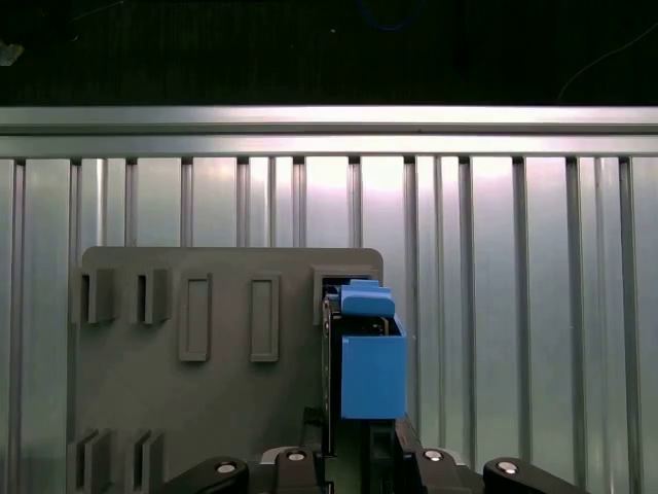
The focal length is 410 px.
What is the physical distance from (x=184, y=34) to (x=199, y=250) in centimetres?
107.6

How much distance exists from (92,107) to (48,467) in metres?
0.25

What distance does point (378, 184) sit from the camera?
29.1 cm

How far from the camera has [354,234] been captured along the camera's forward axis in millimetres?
291

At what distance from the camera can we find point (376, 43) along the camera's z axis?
1117mm

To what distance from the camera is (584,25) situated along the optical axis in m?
1.14

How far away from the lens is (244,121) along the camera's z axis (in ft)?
0.94

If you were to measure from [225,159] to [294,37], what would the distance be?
3.221 ft

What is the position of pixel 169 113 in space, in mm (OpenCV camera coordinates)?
(-114, -98, 287)

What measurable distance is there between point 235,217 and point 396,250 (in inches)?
4.56

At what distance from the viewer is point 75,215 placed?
28.6cm

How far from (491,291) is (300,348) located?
14.2cm

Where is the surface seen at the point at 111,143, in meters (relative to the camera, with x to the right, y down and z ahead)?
(-0.154, -0.077, 0.286)

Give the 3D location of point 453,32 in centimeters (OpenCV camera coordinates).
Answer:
(34.7, -61.1, 112.2)

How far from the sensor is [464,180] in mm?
295

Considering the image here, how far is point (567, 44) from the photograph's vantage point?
1.14m

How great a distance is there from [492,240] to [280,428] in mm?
200

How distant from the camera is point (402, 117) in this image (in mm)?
291
